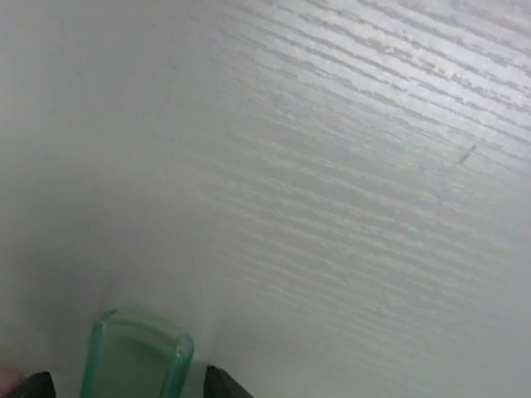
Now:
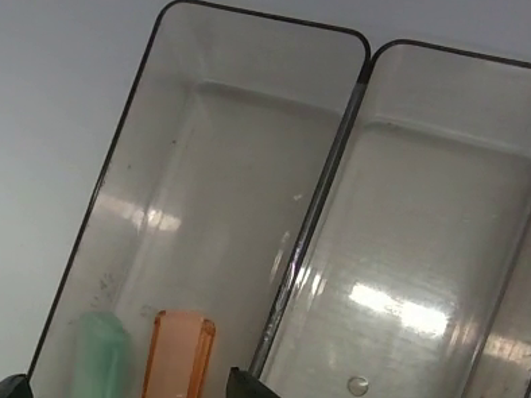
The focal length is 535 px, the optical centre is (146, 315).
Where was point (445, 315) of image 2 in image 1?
out of view
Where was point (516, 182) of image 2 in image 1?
out of view
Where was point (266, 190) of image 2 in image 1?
out of view
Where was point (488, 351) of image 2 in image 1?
out of view
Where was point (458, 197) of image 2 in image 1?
out of view
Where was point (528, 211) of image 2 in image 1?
out of view
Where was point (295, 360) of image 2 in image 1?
out of view
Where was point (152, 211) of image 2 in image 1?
out of view
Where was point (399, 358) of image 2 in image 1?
out of view
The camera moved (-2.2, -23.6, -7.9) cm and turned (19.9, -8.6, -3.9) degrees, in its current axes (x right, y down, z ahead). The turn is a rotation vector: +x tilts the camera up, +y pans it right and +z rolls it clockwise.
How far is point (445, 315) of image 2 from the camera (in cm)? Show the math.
Same point in image 1: out of view, so can't triangulate
Depth by eye ~ 21.6 cm
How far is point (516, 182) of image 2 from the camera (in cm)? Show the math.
Same point in image 1: out of view, so can't triangulate
Depth by eye ~ 21.3 cm
